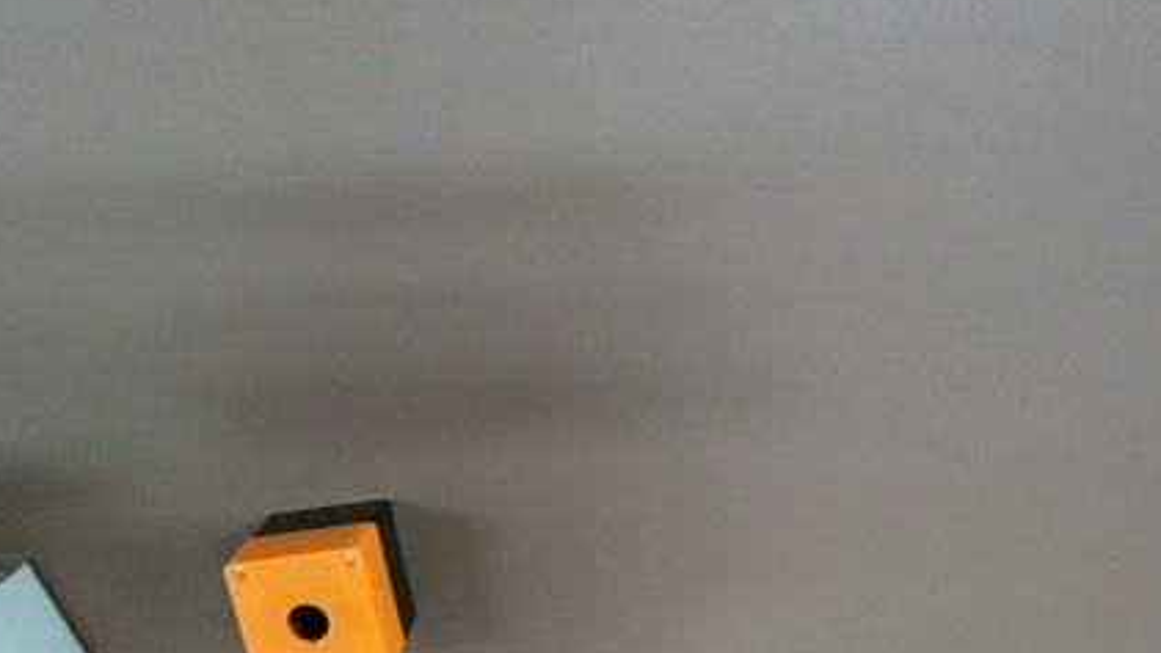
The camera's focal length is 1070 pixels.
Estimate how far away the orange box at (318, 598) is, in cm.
54.4
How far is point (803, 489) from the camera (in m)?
0.607
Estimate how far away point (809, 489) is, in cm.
60.7
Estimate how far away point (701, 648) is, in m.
0.635
